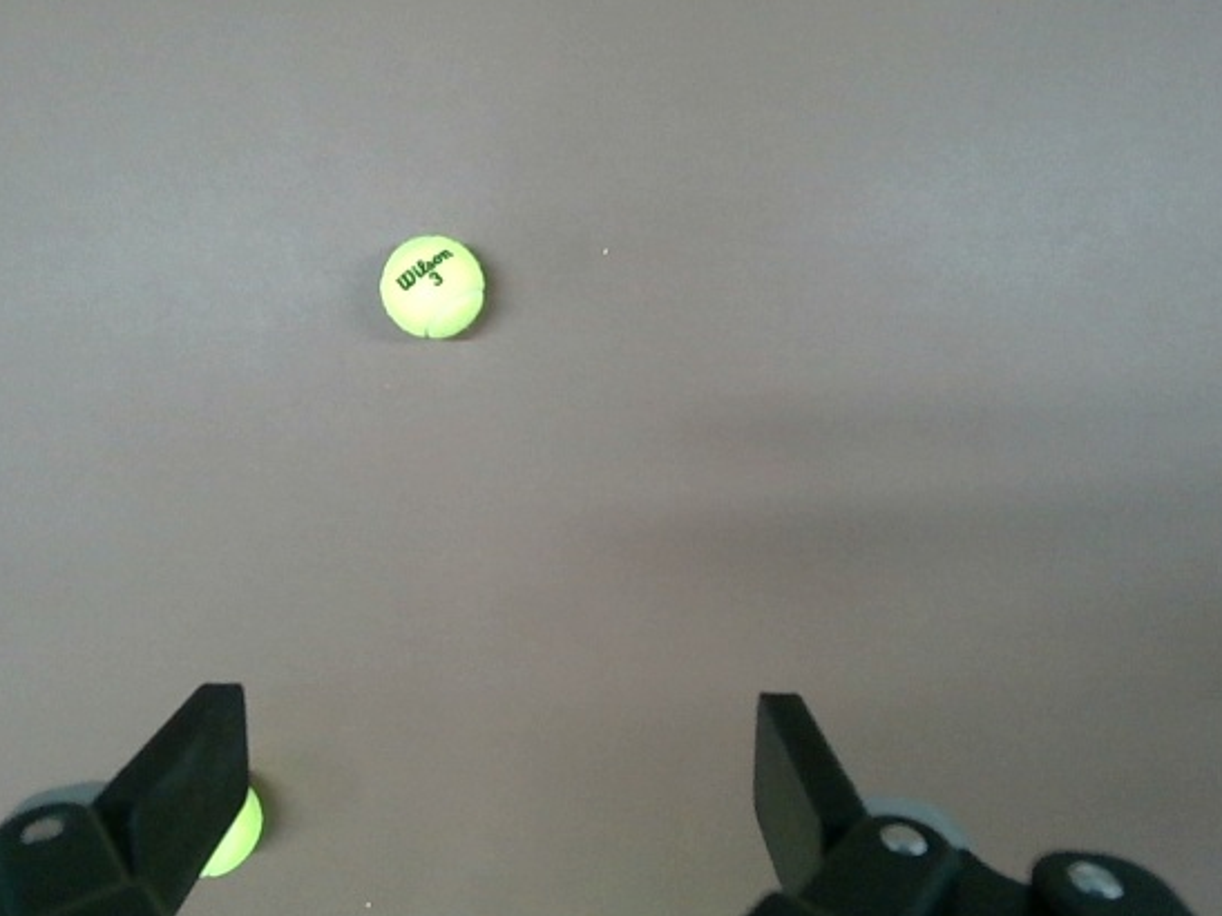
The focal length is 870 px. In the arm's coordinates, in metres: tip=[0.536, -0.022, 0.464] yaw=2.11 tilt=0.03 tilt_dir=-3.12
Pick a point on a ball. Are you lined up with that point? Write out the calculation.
Ball: at (432, 280)
Where the gripper would land: (535, 458)
Gap right in the picture ≈ -0.063 m
Gap up in the picture ≈ 0.124 m
Picture right, in the arm's axes = (cos(yaw), sin(yaw)) = (cos(2.11), sin(2.11)) = (-0.513, 0.858)
Picture up, in the arm's axes = (-sin(yaw), cos(yaw)) = (-0.858, -0.513)
Move = gap right × picture right + gap up × picture up = -0.063 × (-0.513, 0.858) + 0.124 × (-0.858, -0.513) = (-0.074, -0.118) m
Target = tip + move = (0.536, -0.022) + (-0.074, -0.118) = (0.462, -0.140) m
Distance to move = √((-0.074)² + (-0.118)²) = 0.139 m
Lined up (within 0.02 m)? 0.139 ≥ 0.02, so no
